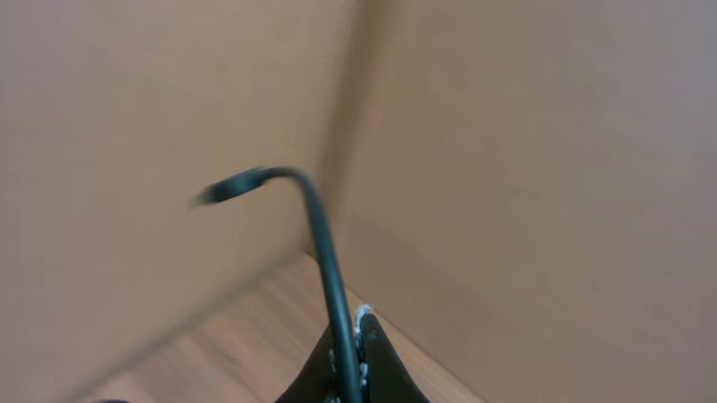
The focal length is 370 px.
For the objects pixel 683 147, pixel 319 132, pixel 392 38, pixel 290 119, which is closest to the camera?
pixel 683 147

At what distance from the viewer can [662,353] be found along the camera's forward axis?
0.425 m

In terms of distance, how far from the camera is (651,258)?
396 millimetres

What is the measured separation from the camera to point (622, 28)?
1.131ft

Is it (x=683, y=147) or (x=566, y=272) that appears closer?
(x=683, y=147)

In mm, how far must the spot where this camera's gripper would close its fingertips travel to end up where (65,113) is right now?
358

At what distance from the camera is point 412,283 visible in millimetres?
640

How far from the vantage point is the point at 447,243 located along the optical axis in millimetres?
562

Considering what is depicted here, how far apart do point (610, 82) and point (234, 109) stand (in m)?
0.423

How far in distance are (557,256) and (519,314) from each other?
11.5 centimetres

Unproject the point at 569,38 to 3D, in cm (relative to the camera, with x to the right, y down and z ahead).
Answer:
(21.7, -16.9, 37.3)

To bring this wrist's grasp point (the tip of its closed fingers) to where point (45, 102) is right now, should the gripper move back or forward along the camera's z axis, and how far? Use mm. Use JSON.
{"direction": "forward", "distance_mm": 207}

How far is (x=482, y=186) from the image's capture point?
49.2 centimetres

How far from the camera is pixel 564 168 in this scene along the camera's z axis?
0.420 m

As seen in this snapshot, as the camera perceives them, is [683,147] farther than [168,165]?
No

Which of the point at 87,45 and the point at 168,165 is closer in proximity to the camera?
the point at 87,45

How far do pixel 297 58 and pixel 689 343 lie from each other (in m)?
0.582

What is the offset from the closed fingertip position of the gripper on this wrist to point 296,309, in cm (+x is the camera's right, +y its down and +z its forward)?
(-12.0, 17.1, 59.9)

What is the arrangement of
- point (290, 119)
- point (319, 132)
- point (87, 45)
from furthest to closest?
point (319, 132) > point (290, 119) > point (87, 45)

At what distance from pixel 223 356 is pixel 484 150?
517 mm

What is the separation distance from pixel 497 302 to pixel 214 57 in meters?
0.502

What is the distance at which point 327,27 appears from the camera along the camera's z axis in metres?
0.502

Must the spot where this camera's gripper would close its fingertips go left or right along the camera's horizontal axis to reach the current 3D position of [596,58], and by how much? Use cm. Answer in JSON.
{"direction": "right", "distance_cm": 24.1}

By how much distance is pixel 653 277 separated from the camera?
402 mm

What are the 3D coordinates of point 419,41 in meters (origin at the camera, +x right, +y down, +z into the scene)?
(0.078, -0.210, 0.474)

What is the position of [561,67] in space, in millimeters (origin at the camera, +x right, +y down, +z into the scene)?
(217, -144, 387)

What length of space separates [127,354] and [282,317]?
0.247m
